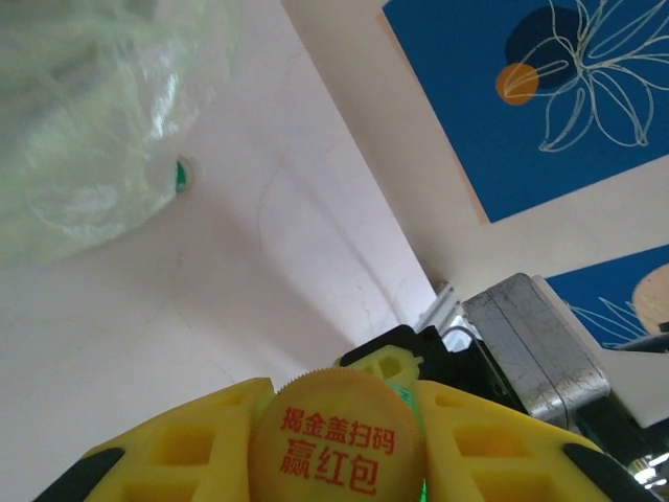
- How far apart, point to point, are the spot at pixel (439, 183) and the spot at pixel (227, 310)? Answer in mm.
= 472
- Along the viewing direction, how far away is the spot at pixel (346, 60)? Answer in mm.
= 762
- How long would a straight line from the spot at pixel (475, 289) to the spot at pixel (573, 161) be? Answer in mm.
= 284
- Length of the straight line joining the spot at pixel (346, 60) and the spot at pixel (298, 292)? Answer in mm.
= 477
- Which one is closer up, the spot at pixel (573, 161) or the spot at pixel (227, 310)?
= spot at pixel (227, 310)
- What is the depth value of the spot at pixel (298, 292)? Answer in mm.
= 523
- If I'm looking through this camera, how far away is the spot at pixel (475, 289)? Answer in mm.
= 789
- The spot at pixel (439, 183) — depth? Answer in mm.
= 750
